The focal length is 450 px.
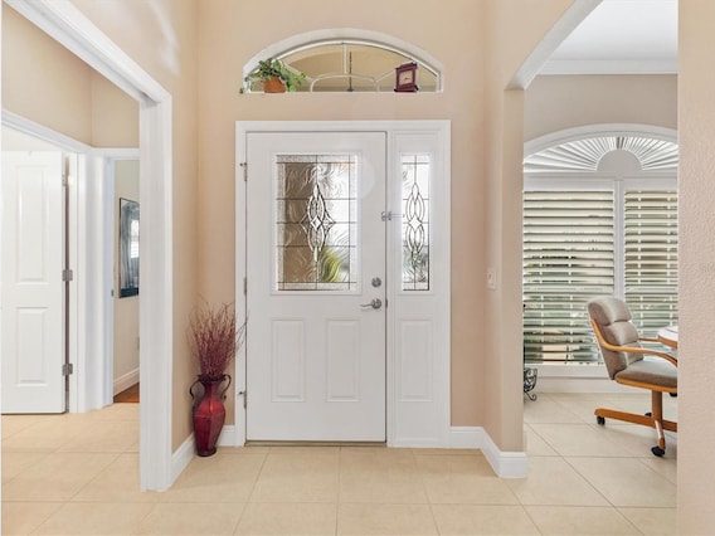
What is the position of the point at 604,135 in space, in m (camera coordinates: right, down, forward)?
(2.27, -1.22, 4.24)

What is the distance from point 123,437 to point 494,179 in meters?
3.06

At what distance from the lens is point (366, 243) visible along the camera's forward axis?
9.99 ft

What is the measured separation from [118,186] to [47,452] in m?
2.36

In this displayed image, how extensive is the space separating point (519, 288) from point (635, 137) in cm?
261

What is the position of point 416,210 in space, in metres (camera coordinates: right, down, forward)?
(0.39, -0.39, 3.08)

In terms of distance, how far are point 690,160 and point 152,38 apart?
2415 millimetres

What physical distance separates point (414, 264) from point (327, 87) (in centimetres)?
139

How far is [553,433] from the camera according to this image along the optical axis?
3338mm

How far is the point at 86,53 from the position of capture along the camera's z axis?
6.18 feet

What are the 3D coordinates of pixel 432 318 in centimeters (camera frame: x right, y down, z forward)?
(50, 34, 305)

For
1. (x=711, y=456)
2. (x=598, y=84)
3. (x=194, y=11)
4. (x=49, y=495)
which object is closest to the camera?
(x=711, y=456)

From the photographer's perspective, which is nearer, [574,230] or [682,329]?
[682,329]

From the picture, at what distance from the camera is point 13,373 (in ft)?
11.6

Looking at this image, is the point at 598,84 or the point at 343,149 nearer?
the point at 343,149

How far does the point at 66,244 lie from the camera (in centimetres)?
359

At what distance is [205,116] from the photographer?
9.86ft

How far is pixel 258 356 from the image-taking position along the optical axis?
9.97 feet

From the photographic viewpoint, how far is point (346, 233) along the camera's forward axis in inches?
121

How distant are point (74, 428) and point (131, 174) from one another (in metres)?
2.38

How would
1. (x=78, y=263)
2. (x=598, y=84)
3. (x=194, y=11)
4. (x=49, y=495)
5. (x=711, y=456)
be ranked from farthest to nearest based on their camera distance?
(x=598, y=84) > (x=78, y=263) > (x=194, y=11) > (x=49, y=495) > (x=711, y=456)

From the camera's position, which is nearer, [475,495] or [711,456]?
[711,456]

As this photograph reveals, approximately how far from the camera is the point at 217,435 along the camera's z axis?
113 inches
